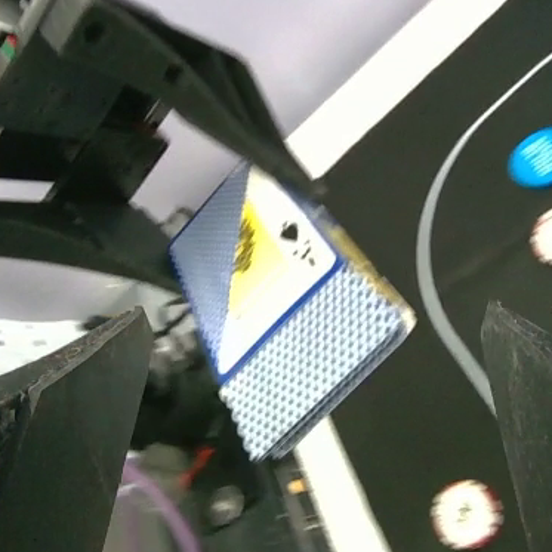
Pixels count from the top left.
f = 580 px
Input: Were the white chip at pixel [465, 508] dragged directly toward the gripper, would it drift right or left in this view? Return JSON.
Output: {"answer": "left"}
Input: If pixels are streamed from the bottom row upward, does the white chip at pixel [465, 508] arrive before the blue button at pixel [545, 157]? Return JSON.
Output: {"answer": "yes"}
